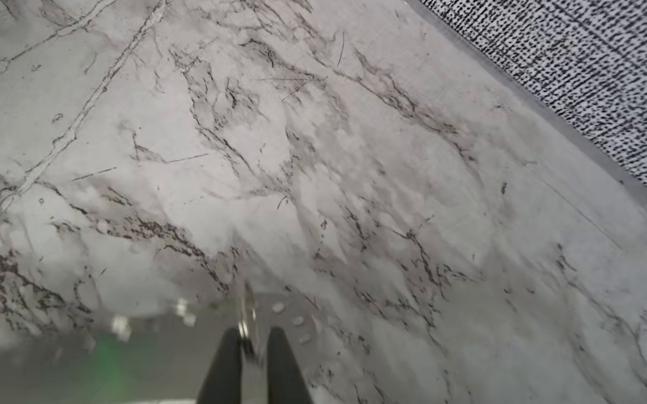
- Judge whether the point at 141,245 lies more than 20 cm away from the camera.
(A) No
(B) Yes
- (A)
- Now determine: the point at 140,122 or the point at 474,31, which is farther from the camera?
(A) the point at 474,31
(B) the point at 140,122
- (A)
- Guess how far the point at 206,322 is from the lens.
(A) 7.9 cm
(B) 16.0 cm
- (B)
